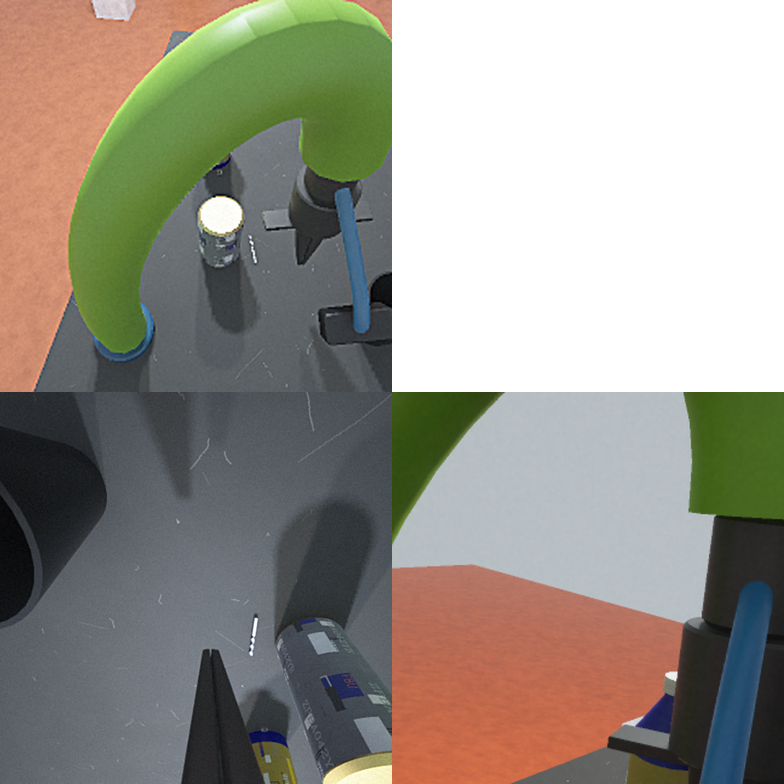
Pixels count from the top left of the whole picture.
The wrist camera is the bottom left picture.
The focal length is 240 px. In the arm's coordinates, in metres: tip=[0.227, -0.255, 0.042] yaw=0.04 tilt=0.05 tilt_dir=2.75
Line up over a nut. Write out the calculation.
Nut: pixel (264, 728)
Spot straight below the gripper: (207, 582)
Error right in the image ≈ 0.089 m
Error up in the image ≈ -0.223 m
Image right, in the arm's axes = (cos(yaw), sin(yaw)) = (cos(0.04), sin(0.04)) = (0.999, 0.040)
Image up, in the arm's axes = (-sin(yaw), cos(yaw)) = (-0.040, 0.999)
Move = error right × image right + error up × image up = 0.089 × (0.999, 0.040) + (-0.223) × (-0.040, 0.999) = (0.098, -0.219) m
New position = tip + move = (0.227, -0.255) + (0.098, -0.219) = (0.325, -0.474) m
Distance to move = √(0.098² + (-0.219)²) = 0.240 m
Lined up before moving (within 0.02 m)? 0.240 ≥ 0.02, so no
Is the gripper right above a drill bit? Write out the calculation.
Drill bit: pixel (253, 634)
Spot straight below the gripper: (207, 582)
Error right in the image ≈ 0.049 m
Error up in the image ≈ -0.056 m
Image right, in the arm's axes = (cos(yaw), sin(yaw)) = (cos(0.04), sin(0.04)) = (0.999, 0.040)
Image up, in the arm's axes = (-sin(yaw), cos(yaw)) = (-0.040, 0.999)
Move = error right × image right + error up × image up = 0.049 × (0.999, 0.040) + (-0.056) × (-0.040, 0.999) = (0.051, -0.054) m
New position = tip + move = (0.227, -0.255) + (0.051, -0.054) = (0.278, -0.309) m
Distance to move = √(0.051² + (-0.054)²) = 0.074 m
Lined up (within 0.02 m)? 0.074 ≥ 0.02, so no
